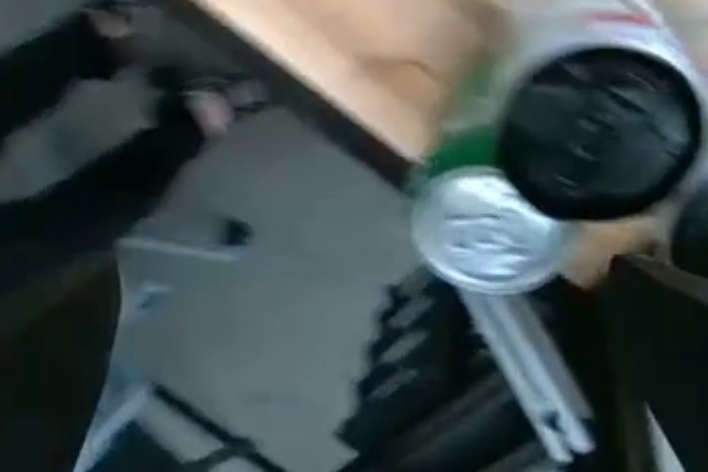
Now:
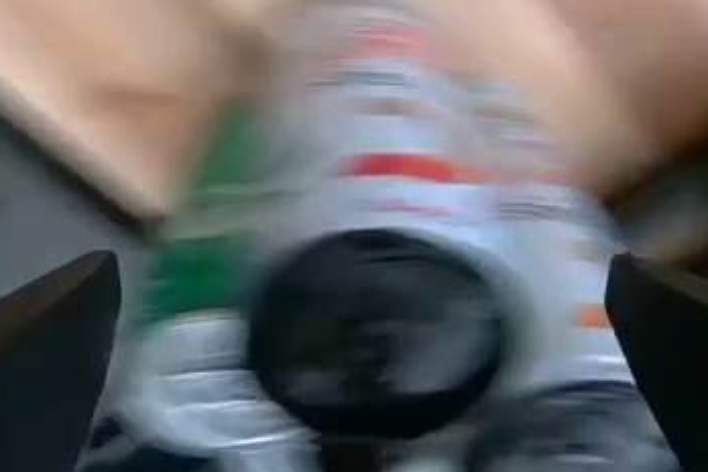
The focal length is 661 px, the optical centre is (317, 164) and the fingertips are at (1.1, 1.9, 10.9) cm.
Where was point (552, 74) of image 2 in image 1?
out of view
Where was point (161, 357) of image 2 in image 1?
[435, 213]
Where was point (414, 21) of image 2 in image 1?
out of view
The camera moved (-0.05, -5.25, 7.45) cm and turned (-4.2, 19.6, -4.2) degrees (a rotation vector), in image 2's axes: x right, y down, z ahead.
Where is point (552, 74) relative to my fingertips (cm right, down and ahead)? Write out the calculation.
Match in image 1: out of view, so can't triangulate
Depth ≈ 26.3 cm
Right of the camera = (x - centre x) × depth / focal length = (552 - 317) × 26.3 / 661 = 9.4 cm
Down from the camera = (y - centre y) × depth / focal length = (74 - 164) × 26.3 / 661 = -3.6 cm
Offset = (right, down, depth) - fingertips = (9.4, -3.6, 26.3) - (1.1, 1.9, 10.9) = (8.3, -5.5, 15.4) cm
Is that point where the fingertips would close? no
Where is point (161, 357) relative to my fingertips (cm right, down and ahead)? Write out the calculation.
Match in image 1: (435, 213)
Lens distortion: small
Corrected for the turn = (435, 213) rotated by (4.2, -19.6, 4.2) degrees = (205, 164)
Parallax in y = 164 - 357 = -193 px
Pixels from centre = 164 - 164 = 0 px
Depth = (focal length × move down - pixels from centre × move ahead) / parallax = (661 × (-5.25) - 0 × 7.45) / (-193) = (-3470.25 - 0) / (-193) = -3470.25 / (-193) = 18.0 cm
Right of the camera = (x - centre x) × depth / focal length = (161 - 317) × 18.0 / 661 = -4.2 cm
Down from the camera = (y - centre y) × depth / focal length = (357 - 164) × 18.0 / 661 = 5.3 cm
Offset = (right, down, depth) - fingertips = (-4.2, 5.3, 18.0) - (1.1, 1.9, 10.9) = (-5.3, 3.4, 7.1) cm
Is that point where the fingertips would close? no
